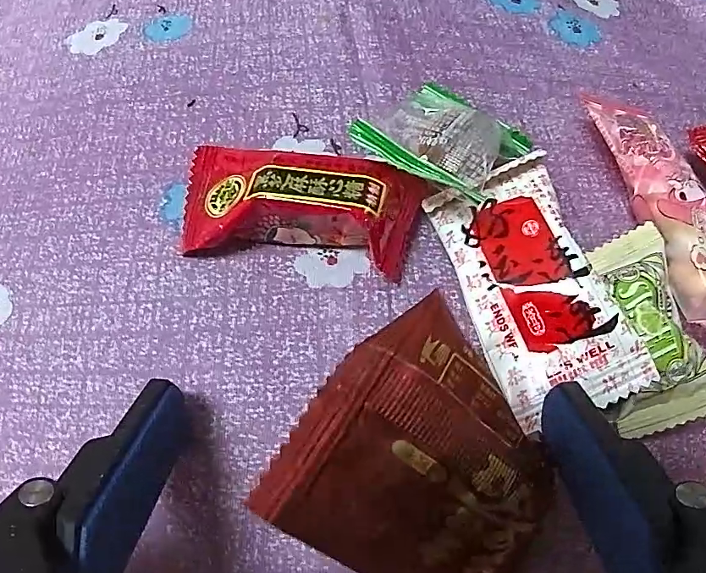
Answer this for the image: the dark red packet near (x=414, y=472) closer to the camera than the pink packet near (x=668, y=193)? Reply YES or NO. YES
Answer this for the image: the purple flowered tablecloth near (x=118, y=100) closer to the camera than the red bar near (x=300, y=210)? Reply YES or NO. NO
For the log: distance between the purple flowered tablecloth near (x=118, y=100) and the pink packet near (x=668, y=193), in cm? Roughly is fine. Approximately 18 cm.
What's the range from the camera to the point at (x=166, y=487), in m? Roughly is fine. 0.11 m or so.
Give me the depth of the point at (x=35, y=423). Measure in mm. Looks like 114 mm.
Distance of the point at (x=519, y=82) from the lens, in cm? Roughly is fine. Close to 17 cm.
